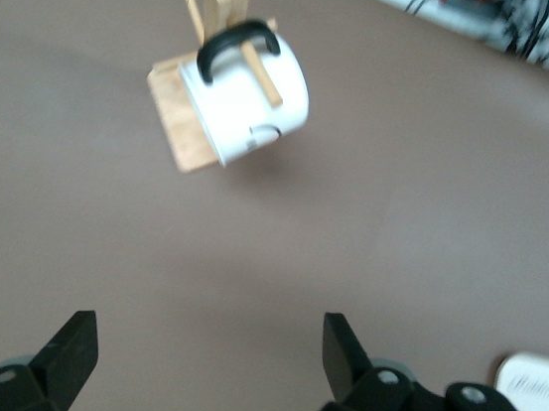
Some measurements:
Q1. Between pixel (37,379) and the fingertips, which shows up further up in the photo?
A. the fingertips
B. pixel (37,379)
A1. A.

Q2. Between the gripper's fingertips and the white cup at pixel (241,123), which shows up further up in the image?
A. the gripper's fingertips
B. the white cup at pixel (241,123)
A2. B.

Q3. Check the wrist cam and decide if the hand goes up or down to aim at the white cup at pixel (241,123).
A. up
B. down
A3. A.

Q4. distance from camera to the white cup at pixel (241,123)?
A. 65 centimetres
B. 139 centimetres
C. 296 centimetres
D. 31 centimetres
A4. D.

